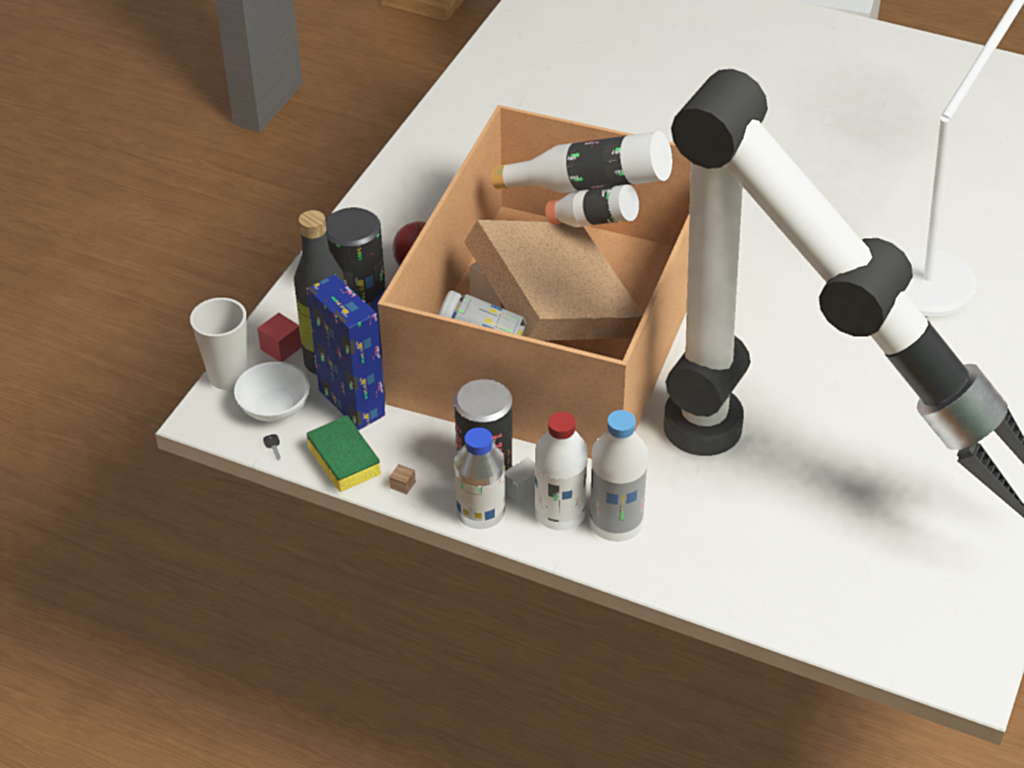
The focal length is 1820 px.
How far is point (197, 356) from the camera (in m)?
3.14
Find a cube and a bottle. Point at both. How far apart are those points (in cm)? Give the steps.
Cube: at (402, 479), depth ~ 211.2 cm
Bottle: at (592, 164), depth ~ 221.8 cm
Difference in the image plane ~ 44.0 cm
Depth difference = 221.8 - 211.2 = 10.6 cm
Straight-line distance = sqrt(difference in the image plane**2 + depth difference**2) = sqrt(44.0**2 + 10.6**2) = 45.3 cm
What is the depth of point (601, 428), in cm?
211.8
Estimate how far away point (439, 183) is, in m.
2.52
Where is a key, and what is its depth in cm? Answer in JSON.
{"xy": [273, 444], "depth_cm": 217.7}
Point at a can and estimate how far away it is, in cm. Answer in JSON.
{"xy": [358, 250], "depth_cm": 227.8}
